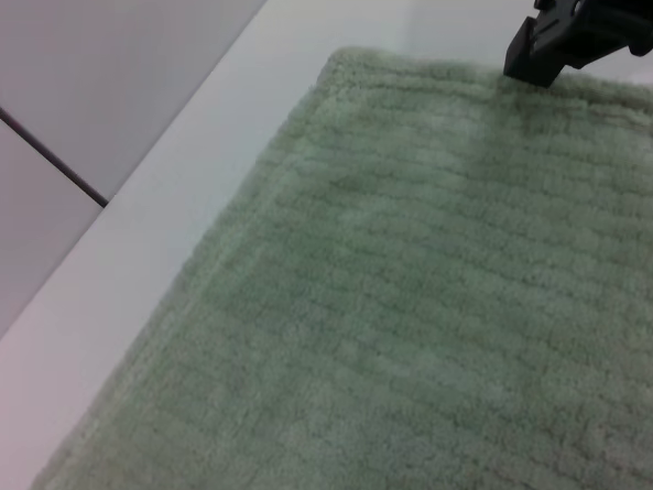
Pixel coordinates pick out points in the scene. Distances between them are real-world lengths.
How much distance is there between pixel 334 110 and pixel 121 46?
10.5 cm

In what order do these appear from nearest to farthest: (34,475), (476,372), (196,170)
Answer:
(476,372), (34,475), (196,170)

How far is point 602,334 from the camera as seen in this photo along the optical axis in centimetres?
21.2

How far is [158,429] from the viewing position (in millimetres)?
254

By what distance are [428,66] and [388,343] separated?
132 millimetres

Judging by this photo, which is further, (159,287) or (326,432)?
(159,287)

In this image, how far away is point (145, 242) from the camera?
1.036 feet

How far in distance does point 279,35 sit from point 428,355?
0.207 metres

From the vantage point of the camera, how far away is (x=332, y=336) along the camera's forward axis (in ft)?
0.807

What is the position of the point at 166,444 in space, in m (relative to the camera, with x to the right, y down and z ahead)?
(-0.059, 0.074, 0.249)

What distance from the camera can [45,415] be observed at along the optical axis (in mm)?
284

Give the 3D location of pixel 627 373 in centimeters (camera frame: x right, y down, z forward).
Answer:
(9.0, 3.9, 20.3)

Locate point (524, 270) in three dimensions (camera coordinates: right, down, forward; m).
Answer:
(0.068, 0.009, 0.232)

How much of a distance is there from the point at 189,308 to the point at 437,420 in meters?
0.116

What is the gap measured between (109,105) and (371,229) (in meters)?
0.150

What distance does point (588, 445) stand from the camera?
19.7cm

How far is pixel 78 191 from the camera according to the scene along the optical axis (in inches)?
12.95

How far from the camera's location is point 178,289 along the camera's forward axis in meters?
0.286

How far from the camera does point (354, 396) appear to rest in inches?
9.09

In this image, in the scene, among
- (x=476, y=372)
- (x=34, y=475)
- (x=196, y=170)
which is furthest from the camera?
(x=196, y=170)

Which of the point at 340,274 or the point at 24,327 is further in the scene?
the point at 24,327

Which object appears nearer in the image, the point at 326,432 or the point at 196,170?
the point at 326,432

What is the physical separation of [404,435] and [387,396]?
15mm
